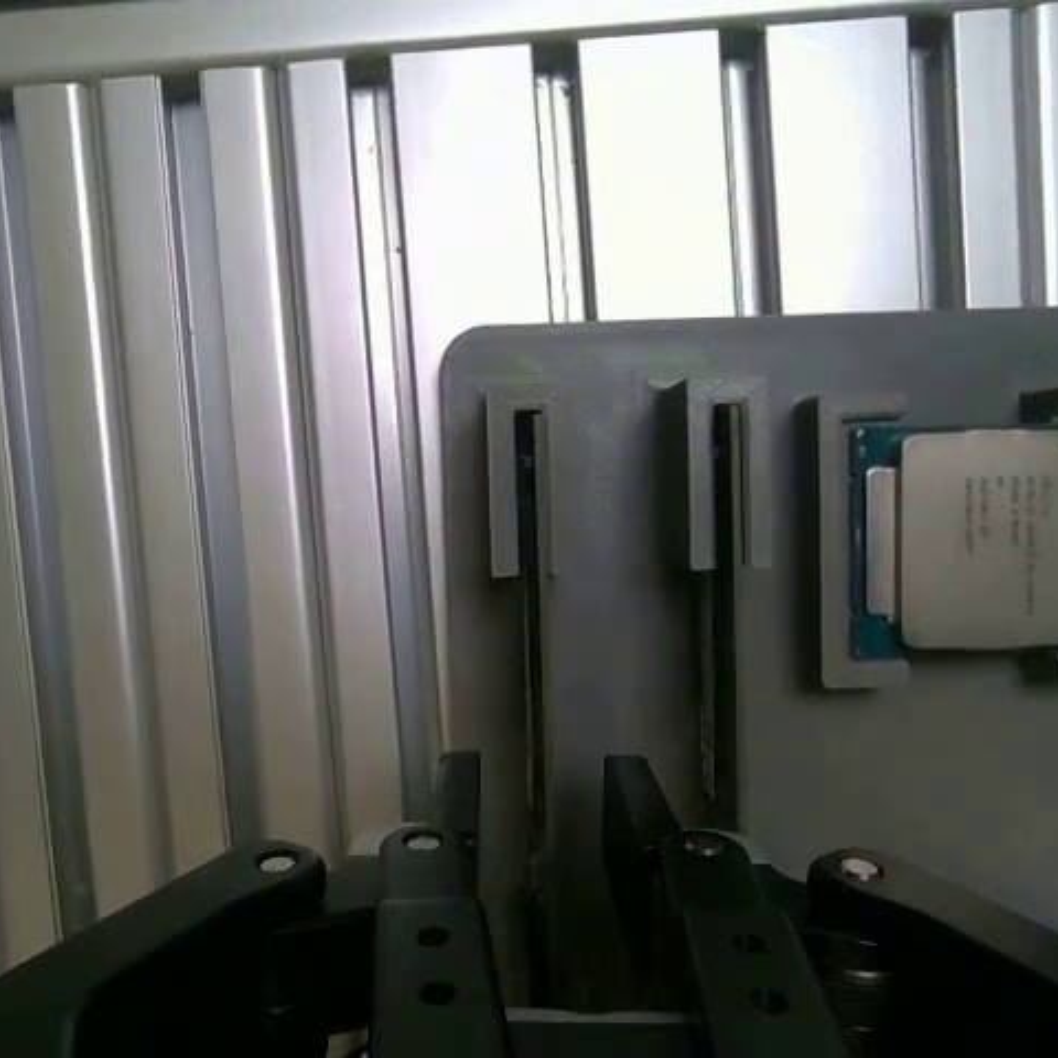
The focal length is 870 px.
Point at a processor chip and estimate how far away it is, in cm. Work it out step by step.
Pixel: (992, 501)
Edges: (996, 430), (996, 649)
Span in pixels = 649 − 430 = 219 px
True span ≈ 4.2 cm
Depth = focal length × true span / span in pixels = 870 × 4.2 / 219 = 16.7 cm
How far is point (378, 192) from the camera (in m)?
0.188
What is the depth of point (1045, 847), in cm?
18.3
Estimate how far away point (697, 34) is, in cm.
18.4
